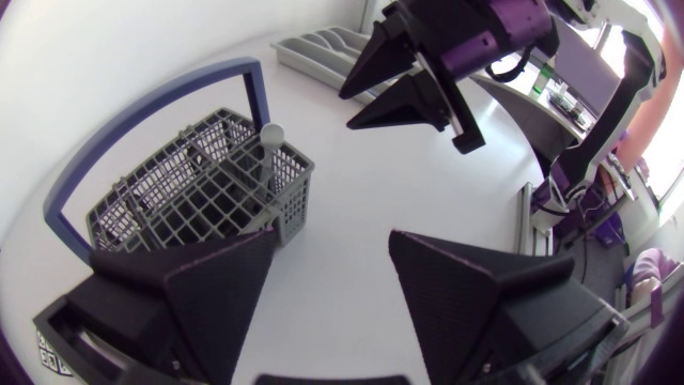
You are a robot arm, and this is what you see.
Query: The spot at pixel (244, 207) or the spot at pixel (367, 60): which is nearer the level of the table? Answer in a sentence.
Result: The spot at pixel (244, 207) is lower.
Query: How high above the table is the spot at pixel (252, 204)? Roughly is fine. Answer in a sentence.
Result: It's 0.12m up.
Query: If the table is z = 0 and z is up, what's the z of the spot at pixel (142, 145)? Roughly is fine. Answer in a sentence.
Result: Its height is 0.00m.
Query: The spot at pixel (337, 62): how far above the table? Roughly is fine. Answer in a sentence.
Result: Its height is 0.03m.
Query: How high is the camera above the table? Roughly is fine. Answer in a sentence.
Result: The camera is at 0.30m.
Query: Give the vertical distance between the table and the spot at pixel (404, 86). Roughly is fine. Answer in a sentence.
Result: It's 0.22m up.
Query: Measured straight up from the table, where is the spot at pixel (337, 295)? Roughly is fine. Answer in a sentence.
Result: It's 0.00m up.
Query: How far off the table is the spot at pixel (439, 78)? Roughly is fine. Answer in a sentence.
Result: It's 0.23m up.
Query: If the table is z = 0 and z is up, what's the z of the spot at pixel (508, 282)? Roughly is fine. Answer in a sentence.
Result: Its height is 0.26m.
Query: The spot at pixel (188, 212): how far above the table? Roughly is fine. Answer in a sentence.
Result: Its height is 0.12m.
